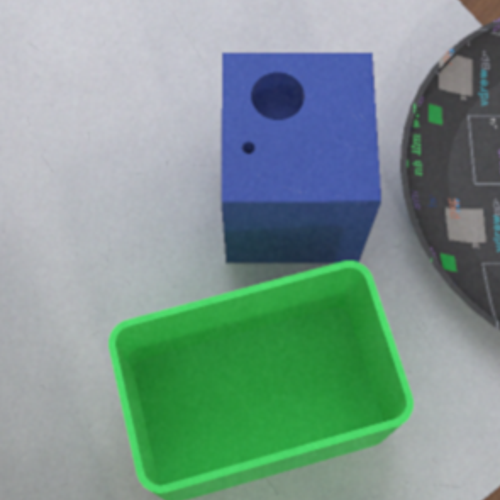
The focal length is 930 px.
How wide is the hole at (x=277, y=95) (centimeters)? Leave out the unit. 2.0
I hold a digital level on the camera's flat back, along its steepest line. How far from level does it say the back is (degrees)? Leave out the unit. 18
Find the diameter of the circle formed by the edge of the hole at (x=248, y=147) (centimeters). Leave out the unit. 0.5
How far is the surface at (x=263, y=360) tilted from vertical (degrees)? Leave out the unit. 90
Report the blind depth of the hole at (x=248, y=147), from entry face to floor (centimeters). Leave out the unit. 0.7
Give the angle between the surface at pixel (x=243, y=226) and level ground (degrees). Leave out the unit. 90
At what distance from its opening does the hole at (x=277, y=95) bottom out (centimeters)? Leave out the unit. 1.7
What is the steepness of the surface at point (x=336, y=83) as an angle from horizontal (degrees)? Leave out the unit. 0
